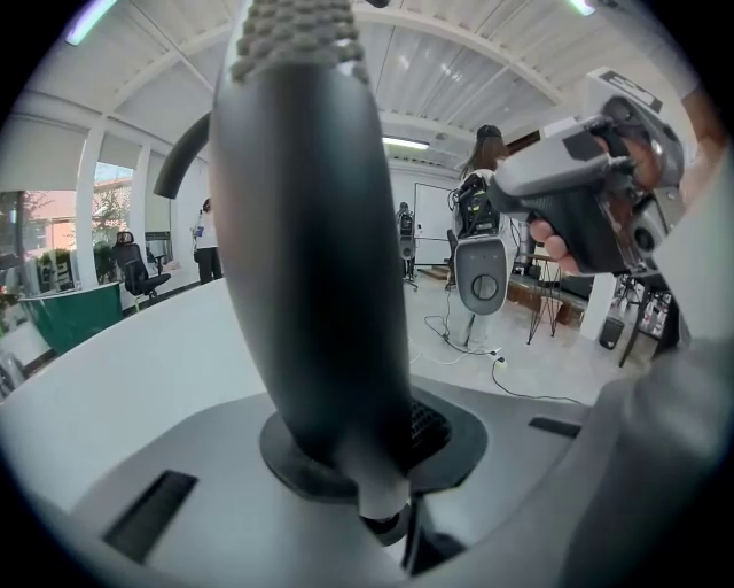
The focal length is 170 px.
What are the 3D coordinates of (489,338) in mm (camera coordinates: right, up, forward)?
(1041, -421, 1273)

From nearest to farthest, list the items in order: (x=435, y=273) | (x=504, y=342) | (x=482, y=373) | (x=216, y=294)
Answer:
(x=216, y=294), (x=482, y=373), (x=504, y=342), (x=435, y=273)

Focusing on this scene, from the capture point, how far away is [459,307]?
6.450ft

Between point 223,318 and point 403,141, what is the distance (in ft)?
11.086

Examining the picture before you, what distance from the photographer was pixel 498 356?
1.011 m

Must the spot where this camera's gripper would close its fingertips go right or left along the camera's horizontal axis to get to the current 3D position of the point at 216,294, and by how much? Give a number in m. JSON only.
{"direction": "left", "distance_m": 0.743}

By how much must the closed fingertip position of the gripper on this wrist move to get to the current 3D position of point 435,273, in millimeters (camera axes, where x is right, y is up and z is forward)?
(1503, 391, 3585)

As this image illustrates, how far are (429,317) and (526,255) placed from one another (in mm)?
2765

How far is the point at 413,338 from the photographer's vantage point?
135.9 centimetres

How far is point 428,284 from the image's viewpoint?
306.3cm

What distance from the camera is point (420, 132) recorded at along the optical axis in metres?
2.350

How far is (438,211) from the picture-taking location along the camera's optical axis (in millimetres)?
2590

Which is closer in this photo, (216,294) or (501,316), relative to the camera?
(216,294)

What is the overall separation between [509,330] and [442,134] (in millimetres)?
2924

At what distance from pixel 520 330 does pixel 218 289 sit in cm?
235.4

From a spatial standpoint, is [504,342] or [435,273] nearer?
[504,342]

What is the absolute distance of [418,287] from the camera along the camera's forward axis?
276.9 cm

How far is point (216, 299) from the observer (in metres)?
0.675

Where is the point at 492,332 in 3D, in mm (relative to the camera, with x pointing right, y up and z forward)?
(1147, -398, 1360)

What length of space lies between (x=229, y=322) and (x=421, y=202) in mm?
2807

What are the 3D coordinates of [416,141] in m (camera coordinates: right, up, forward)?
(0.849, 2.523, 2.375)

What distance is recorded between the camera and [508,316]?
1.663 m

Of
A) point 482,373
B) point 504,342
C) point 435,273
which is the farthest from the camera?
point 435,273

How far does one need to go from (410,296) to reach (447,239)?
128.3 centimetres

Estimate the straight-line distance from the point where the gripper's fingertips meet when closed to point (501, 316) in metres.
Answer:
2.205

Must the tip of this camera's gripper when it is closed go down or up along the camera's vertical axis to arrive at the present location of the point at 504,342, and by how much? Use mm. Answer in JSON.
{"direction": "down", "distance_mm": 392}
